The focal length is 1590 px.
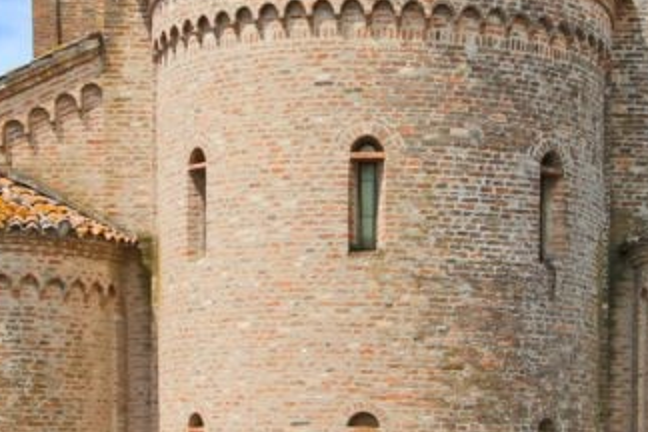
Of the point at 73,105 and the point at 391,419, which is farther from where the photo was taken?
the point at 73,105

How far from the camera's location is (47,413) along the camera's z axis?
22.2 metres

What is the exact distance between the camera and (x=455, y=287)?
20307mm

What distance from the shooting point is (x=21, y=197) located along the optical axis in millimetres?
22977

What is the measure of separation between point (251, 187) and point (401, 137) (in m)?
2.08

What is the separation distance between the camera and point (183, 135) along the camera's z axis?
71.5 feet

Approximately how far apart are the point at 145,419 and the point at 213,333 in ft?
8.76

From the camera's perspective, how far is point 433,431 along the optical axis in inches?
790

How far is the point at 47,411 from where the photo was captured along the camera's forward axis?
72.9ft

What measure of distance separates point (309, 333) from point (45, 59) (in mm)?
6466

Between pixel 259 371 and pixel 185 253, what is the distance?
2238 millimetres

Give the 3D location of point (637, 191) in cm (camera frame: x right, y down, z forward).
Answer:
(455, -36, 2302)

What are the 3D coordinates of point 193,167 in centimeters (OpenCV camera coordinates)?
(-177, -67, 2164)

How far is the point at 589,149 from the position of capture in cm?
2187

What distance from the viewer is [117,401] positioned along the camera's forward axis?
2293 centimetres

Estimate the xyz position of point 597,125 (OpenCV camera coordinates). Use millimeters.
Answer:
(3820, -1272, 22130)

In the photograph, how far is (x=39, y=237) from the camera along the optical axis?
2213 cm

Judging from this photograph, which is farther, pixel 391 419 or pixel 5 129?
pixel 5 129

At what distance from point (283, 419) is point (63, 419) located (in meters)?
3.71

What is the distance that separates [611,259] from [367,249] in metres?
4.18
